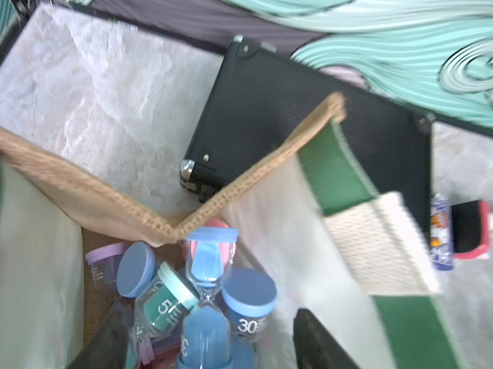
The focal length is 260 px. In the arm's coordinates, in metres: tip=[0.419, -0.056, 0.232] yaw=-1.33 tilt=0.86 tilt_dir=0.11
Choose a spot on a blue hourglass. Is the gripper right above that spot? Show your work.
Blue hourglass: pixel (205, 333)
Where the gripper would land: (188, 299)
Error right in the image ≈ 0.012 m
Error up in the image ≈ -0.019 m
Image right, in the arm's axes = (cos(yaw), sin(yaw)) = (cos(-1.33), sin(-1.33)) = (0.238, -0.971)
Image up, in the arm's axes = (-sin(yaw), cos(yaw)) = (0.971, 0.238)
Move = error right · image right + error up · image up = 0.012 · (0.238, -0.971) + (-0.019) · (0.971, 0.238) = (-0.016, -0.016) m
Goal = tip + move = (0.419, -0.056) + (-0.016, -0.016) = (0.403, -0.072) m
Length of the move = √((-0.016)² + (-0.016)²) = 0.023 m
Lined up (within 0.02 m)? 0.023 ≥ 0.02, so no
